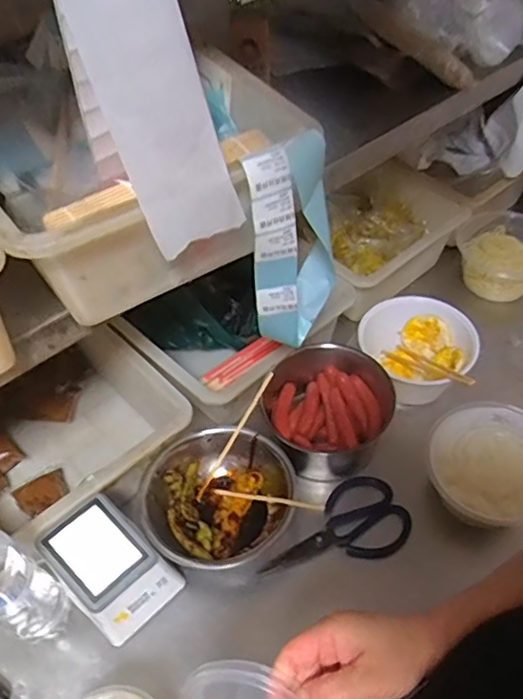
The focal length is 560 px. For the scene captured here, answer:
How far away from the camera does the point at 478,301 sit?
975 mm

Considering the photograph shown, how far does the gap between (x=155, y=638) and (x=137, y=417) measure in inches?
12.17

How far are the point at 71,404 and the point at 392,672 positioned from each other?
0.616 metres

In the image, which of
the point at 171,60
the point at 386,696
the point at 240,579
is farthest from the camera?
the point at 240,579

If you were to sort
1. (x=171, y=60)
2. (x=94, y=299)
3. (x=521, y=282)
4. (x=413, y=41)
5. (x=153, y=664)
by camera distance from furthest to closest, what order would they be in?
1. (x=521, y=282)
2. (x=413, y=41)
3. (x=153, y=664)
4. (x=94, y=299)
5. (x=171, y=60)

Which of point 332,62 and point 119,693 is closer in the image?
point 119,693

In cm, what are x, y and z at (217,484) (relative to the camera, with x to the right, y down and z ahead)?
(-5.7, 17.8, 71.8)

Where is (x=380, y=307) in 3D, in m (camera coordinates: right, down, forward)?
(0.180, -0.060, 0.843)

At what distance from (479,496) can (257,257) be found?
1.237ft

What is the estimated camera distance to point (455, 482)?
2.084ft

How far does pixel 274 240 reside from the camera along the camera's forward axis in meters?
0.514

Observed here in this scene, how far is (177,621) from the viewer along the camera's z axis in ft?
2.034

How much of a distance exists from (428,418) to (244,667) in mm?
570

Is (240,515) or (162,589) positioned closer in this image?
(162,589)

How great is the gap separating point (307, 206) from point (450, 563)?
0.501 meters

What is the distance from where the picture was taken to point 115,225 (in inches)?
17.18

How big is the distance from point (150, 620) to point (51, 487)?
21.2 centimetres

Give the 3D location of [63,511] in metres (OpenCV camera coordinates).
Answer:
(-0.210, 0.174, 0.598)

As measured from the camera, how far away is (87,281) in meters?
0.476

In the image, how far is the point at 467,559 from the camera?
2.289 feet

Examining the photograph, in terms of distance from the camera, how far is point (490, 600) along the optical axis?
0.376m

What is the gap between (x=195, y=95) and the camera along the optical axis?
1.415 feet
